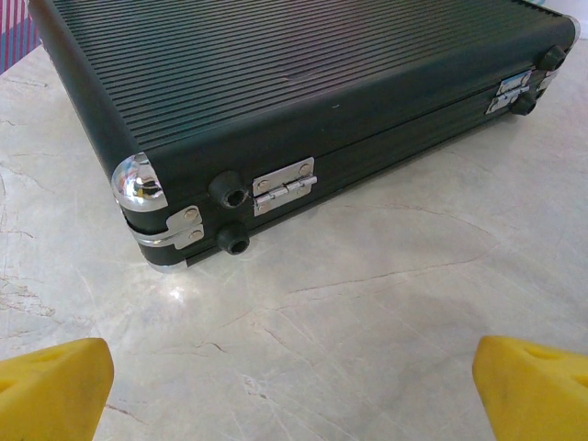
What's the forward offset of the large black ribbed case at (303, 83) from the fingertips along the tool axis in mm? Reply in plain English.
108 mm in the pointing direction.
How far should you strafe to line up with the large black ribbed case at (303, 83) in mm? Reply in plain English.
My estimate is 6 mm to the right.
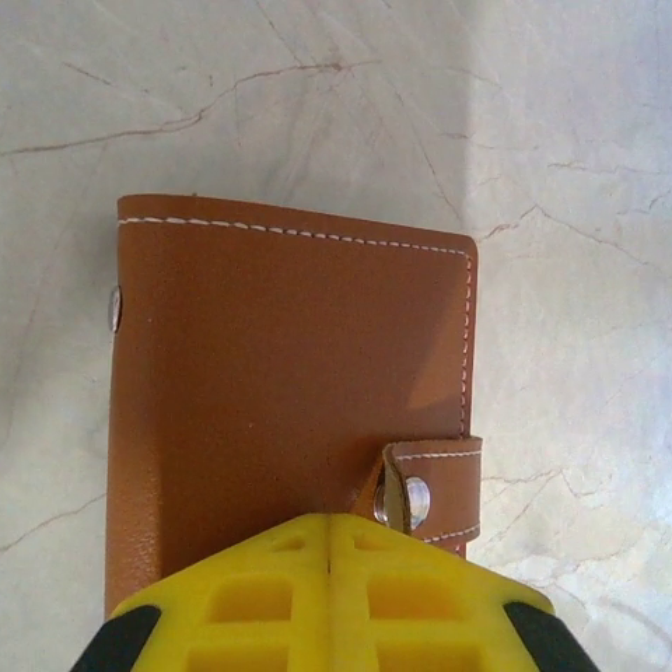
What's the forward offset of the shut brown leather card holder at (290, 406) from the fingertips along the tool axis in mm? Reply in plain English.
8 mm in the pointing direction.
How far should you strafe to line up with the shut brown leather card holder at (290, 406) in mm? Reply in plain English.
My estimate is 6 mm to the left.
